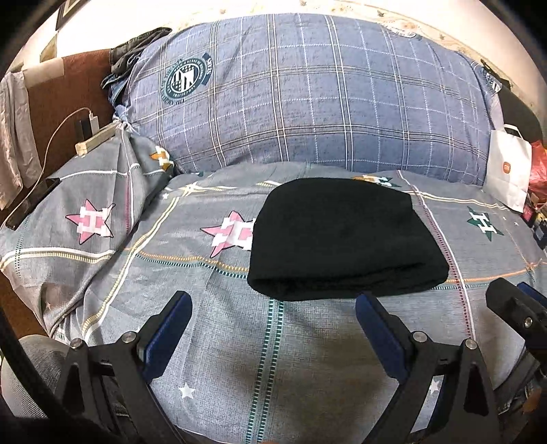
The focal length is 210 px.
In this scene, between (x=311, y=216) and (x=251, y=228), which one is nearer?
(x=311, y=216)

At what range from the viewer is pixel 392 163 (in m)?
0.440

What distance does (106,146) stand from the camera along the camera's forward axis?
1.270 ft

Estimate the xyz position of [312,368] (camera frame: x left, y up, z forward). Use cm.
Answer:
(-3.5, -11.7, 15.4)

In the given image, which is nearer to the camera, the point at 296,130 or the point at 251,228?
the point at 251,228

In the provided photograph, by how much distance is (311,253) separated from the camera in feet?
0.565

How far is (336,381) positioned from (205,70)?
630 mm

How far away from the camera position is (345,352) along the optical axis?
160mm

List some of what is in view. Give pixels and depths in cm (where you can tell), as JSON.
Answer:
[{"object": "big blue checked pillow", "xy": [308, 102], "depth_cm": 40.2}, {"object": "grey bedspread", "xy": [222, 342], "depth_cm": 17.4}, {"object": "pink star", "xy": [236, 234], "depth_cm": 27.7}, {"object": "white paper bag", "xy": [509, 171]}]

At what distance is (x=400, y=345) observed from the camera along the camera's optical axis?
0.202 ft

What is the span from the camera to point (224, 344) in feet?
0.567

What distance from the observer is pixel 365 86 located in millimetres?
365

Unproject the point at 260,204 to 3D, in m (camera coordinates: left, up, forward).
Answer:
(0.019, 0.047, 0.325)

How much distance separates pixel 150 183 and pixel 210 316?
1.118 ft

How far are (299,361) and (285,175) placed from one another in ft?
1.101

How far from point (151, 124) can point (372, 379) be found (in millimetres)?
672

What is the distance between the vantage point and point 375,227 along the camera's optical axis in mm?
194

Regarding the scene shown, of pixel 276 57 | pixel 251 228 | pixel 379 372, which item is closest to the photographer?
pixel 379 372
